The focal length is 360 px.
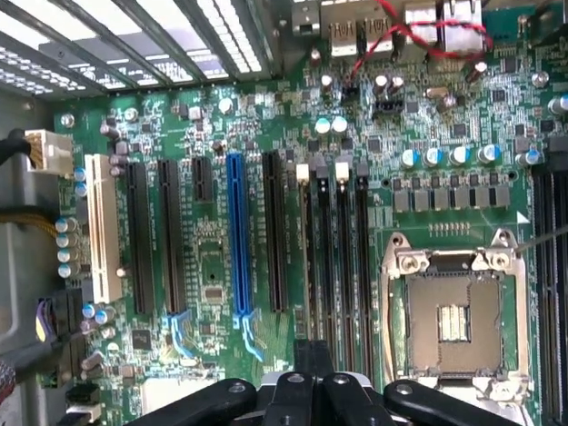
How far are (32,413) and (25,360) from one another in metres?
0.082

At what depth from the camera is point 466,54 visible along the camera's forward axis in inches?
6.82

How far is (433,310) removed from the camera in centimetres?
19.7

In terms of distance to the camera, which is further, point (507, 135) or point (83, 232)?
point (83, 232)

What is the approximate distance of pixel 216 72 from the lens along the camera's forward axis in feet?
0.641

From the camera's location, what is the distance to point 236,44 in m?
0.163

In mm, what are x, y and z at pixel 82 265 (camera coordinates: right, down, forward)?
(-125, 33, 219)

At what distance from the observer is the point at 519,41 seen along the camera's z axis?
0.191 m

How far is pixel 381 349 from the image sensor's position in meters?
0.201

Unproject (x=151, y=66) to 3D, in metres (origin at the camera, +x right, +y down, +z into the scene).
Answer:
(-0.068, -0.075, 0.183)

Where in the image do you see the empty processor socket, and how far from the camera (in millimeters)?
[453, 312], 196 millimeters

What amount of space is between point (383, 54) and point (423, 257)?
111 mm

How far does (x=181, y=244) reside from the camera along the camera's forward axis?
21.3 cm

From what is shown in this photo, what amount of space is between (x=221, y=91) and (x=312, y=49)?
57 mm

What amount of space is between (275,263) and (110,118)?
0.438ft

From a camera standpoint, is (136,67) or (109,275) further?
(109,275)

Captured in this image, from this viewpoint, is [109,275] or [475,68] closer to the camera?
[475,68]

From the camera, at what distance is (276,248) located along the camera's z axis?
0.203m
